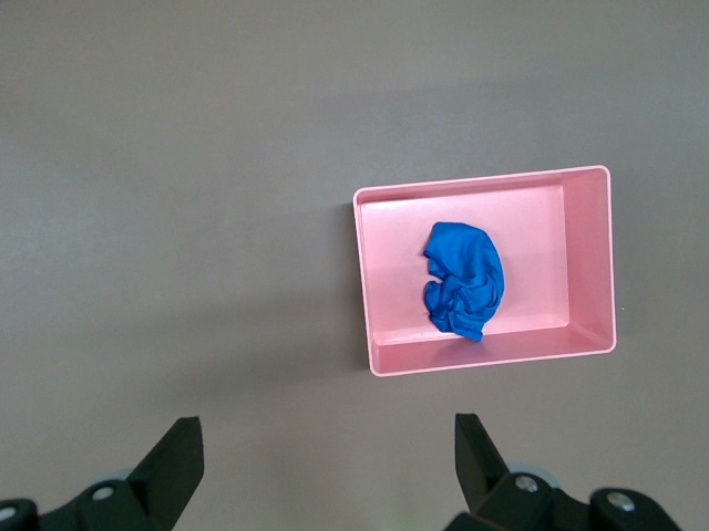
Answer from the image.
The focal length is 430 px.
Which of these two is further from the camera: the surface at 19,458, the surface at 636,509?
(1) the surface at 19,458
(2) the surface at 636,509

1

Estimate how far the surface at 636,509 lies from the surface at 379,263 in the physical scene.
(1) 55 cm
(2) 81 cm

1

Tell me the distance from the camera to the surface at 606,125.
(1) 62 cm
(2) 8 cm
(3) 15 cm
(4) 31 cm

1

